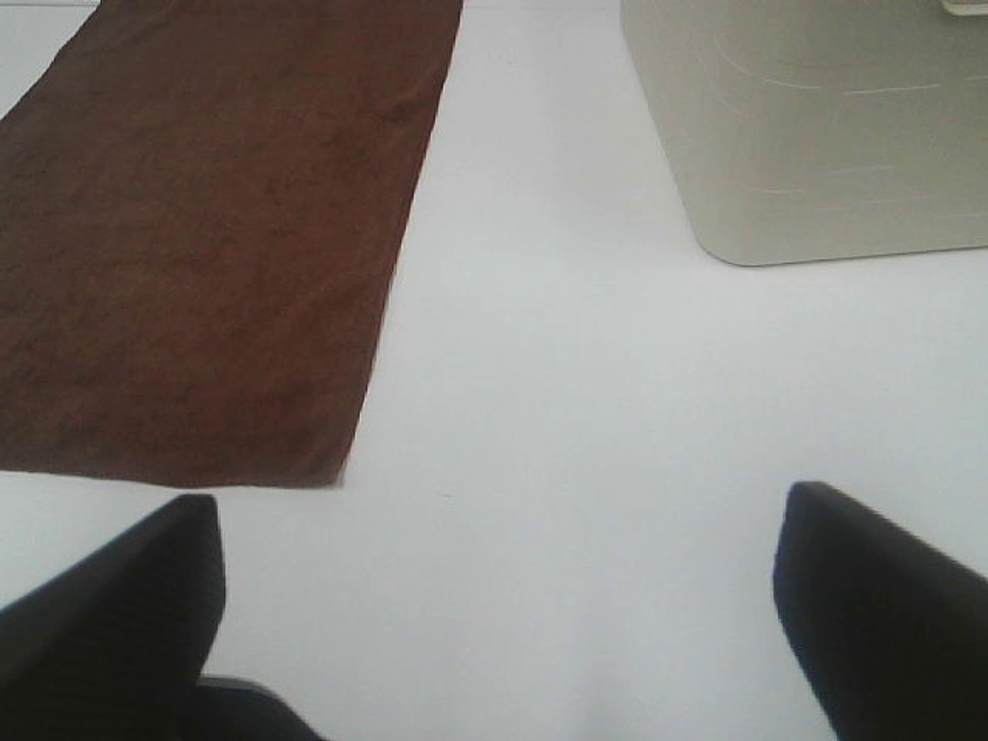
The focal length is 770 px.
the beige bin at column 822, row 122 distance from fingertips:
334 millimetres
